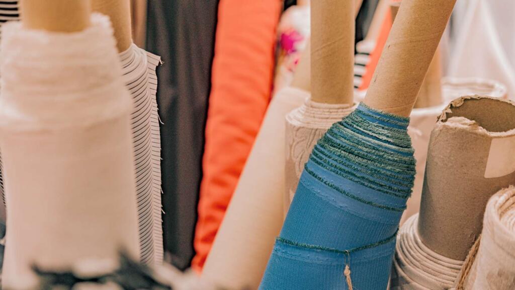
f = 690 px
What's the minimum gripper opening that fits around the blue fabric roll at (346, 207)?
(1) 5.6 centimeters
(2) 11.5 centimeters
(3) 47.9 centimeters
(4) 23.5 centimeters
(2) 11.5 centimeters
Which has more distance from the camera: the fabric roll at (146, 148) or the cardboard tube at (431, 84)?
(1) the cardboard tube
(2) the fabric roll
(1) the cardboard tube
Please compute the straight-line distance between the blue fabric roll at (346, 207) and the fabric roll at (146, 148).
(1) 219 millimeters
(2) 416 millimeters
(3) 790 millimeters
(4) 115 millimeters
(1) 219 millimeters
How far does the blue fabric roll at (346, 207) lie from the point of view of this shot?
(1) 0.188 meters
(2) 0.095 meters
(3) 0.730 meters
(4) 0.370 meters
(3) 0.730 meters
